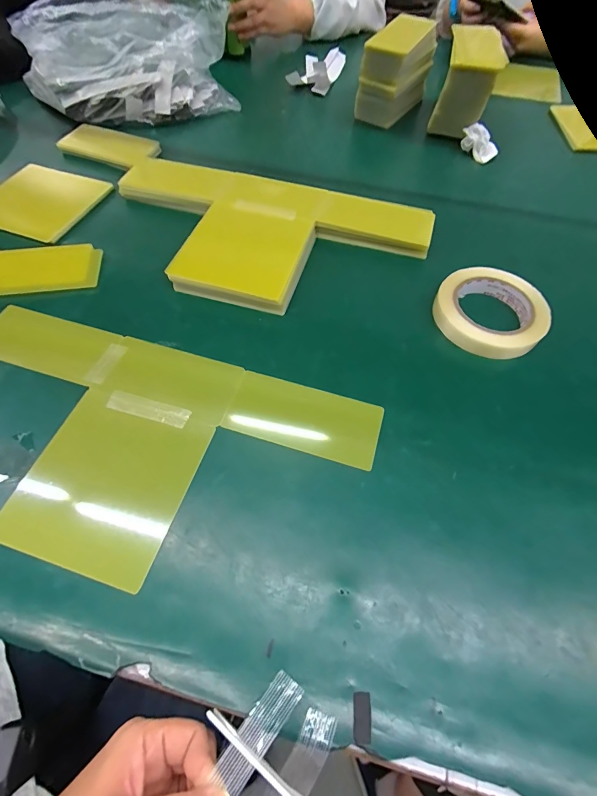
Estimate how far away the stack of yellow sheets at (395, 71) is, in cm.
59.8
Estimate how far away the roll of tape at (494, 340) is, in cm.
39.6
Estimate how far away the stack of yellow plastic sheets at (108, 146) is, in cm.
56.9
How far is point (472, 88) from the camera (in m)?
0.532
